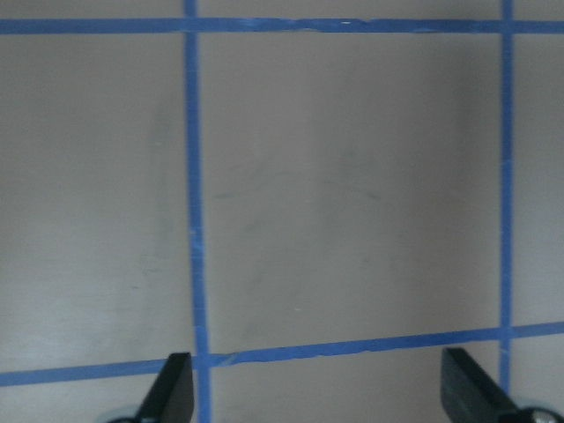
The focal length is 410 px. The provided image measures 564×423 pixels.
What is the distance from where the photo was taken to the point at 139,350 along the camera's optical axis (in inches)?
11.81

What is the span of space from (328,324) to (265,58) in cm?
20.3

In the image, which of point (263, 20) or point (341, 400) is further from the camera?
point (341, 400)

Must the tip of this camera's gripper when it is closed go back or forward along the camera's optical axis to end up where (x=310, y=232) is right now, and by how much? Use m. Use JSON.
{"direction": "forward", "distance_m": 0.148}

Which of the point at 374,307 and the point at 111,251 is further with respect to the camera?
the point at 374,307

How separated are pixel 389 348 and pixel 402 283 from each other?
5.2 centimetres

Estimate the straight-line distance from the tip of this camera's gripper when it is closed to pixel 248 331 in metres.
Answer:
0.156

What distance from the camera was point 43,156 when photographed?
0.930 ft

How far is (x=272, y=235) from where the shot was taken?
30.5cm

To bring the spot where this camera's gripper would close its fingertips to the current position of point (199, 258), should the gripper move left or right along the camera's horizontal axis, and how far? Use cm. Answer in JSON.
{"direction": "left", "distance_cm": 7.3}

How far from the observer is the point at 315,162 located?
0.999 ft

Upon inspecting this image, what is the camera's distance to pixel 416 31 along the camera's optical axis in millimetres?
306

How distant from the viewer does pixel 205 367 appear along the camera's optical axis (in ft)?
1.004

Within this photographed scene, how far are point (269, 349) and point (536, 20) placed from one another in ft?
1.073

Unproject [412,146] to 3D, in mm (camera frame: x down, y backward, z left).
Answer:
(-49, -312, -98)

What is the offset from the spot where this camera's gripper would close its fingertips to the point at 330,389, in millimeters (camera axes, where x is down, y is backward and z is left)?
(80, -158, -25)

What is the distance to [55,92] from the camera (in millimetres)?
281

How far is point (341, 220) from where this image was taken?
1.017 feet

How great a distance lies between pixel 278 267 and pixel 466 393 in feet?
0.633

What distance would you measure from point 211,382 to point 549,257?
285mm

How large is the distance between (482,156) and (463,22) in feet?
0.337

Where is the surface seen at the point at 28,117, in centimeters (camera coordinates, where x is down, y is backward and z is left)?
(-6.5, -28.1, 17.5)

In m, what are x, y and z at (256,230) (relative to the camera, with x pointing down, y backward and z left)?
(0.014, -0.303, 0.020)

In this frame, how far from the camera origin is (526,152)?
323 millimetres

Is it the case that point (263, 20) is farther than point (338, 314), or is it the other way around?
point (338, 314)
